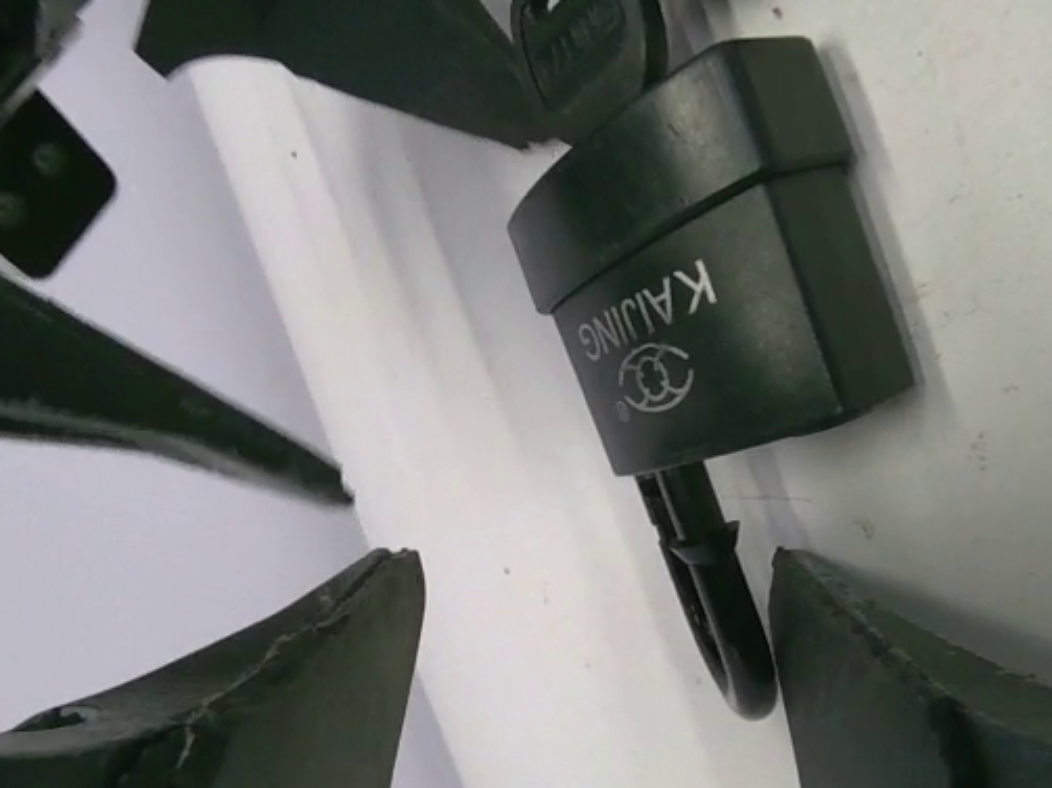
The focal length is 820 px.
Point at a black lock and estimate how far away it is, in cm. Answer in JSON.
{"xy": [693, 249], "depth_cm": 10.5}
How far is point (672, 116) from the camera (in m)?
0.101
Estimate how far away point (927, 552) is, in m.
0.120
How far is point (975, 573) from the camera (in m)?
0.113
